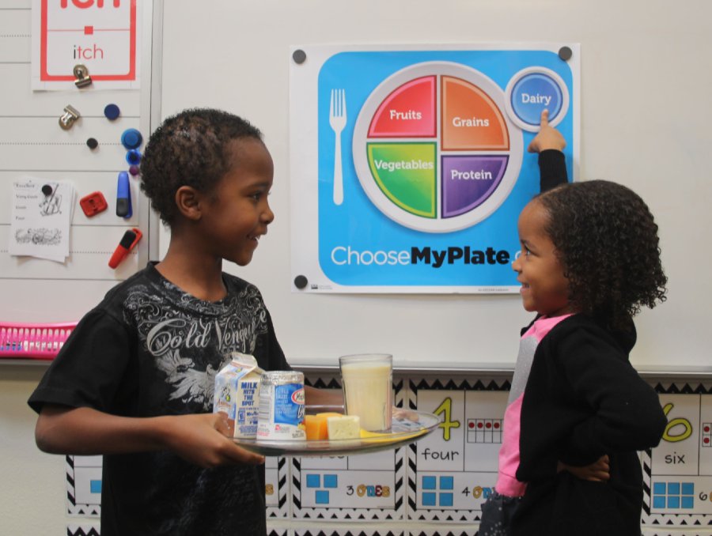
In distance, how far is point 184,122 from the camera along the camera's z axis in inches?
37.4

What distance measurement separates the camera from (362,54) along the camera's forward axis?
1.44 meters

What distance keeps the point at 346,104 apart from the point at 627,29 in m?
0.64

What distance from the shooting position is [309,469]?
4.78ft

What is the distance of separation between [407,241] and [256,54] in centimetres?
54

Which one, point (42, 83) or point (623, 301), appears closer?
point (623, 301)

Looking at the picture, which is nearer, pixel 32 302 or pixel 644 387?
pixel 644 387

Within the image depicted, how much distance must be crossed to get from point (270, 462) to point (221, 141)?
81cm

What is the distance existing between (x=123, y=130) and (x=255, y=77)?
33 cm

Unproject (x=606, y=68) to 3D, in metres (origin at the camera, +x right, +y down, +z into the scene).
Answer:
(0.56, -0.44, 1.43)

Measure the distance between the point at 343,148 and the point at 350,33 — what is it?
26 cm

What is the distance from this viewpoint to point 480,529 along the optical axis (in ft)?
3.52

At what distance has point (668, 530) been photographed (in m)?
1.43

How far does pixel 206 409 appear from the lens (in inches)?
34.6

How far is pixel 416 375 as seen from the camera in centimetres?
143

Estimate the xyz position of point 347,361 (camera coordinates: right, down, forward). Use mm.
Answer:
(-12, 139, 959)

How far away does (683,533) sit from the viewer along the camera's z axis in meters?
1.43

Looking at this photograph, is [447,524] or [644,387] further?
[447,524]

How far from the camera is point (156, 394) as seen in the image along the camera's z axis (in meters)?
0.86

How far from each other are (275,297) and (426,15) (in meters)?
0.72

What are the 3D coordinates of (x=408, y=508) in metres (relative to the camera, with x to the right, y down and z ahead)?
(0.12, 0.54, 1.45)
